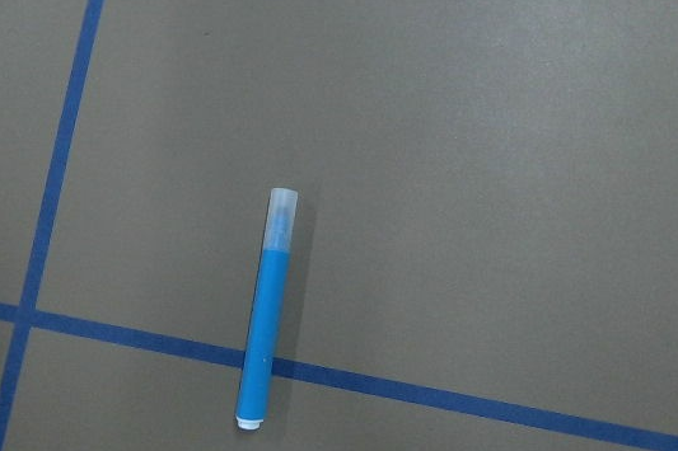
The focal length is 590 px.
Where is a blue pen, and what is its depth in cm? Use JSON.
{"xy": [252, 398], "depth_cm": 31.8}
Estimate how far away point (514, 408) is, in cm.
32.1
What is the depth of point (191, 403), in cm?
33.3
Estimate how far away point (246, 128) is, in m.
0.350
